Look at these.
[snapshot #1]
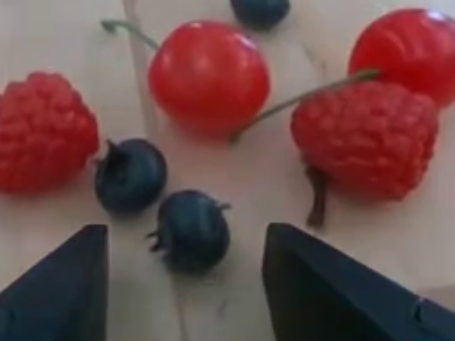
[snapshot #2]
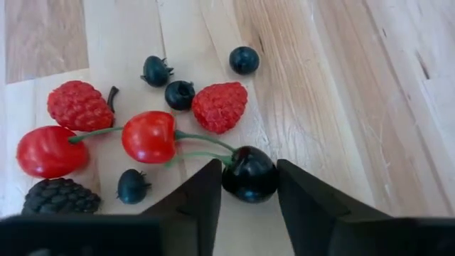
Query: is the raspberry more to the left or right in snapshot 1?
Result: left
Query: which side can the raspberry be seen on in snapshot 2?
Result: left
